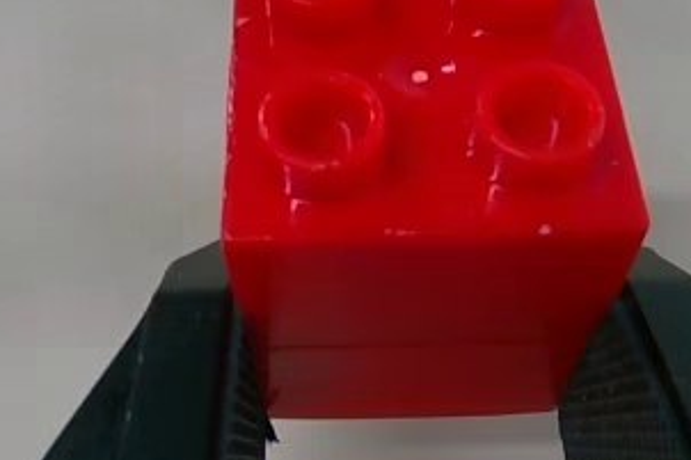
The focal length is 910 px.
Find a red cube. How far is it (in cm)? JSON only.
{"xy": [438, 220], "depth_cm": 6.7}
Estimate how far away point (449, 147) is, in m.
0.070
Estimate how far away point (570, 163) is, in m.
0.066
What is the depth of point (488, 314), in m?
0.076
